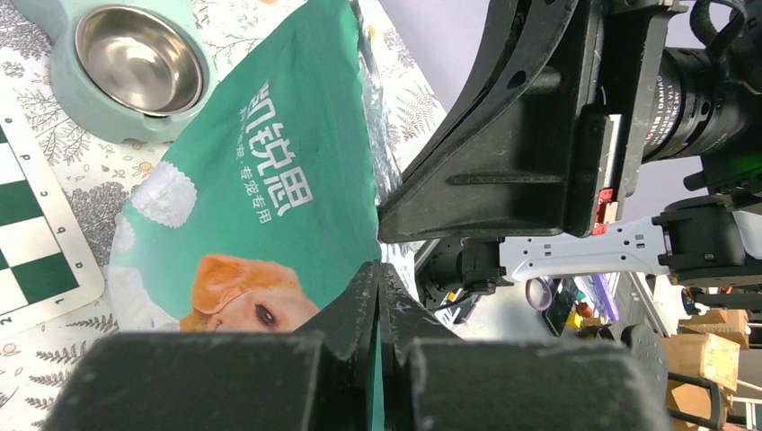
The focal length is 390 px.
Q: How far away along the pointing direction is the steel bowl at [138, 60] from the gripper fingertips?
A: Close to 12.8 inches.
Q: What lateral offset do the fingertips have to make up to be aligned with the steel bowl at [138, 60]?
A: I'd say 10.6 inches to the left.
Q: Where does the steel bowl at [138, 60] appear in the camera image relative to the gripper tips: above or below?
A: The steel bowl at [138, 60] appears above the gripper tips in the camera image.
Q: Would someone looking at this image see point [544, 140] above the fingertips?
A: Yes.
